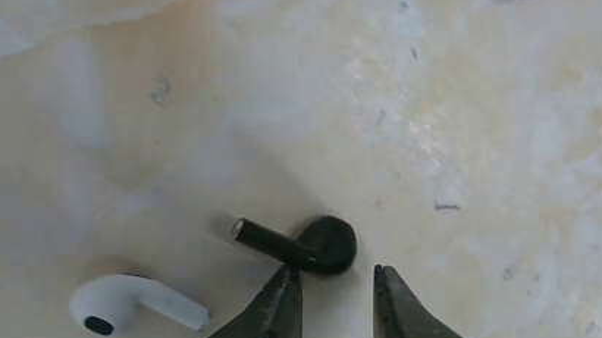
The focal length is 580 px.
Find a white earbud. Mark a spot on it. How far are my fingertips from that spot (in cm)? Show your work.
Where the fingertips would meet: at (338, 282), depth ~ 14.9 cm
White earbud: at (103, 303), depth ~ 12.8 cm
Ahead = object depth - fingertip depth = 12.8 - 14.9 = -2.1 cm
Right of the fingertips ~ -5.3 cm
Down from the fingertips ~ 0.2 cm
Distance = sqrt(ahead**2 + right**2 + down**2) = sqrt((-2.1)**2 + (-5.3)**2 + 0.2**2) = 5.7 cm
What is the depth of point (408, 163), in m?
0.158
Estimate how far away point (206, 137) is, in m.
0.140
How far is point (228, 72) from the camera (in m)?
0.139
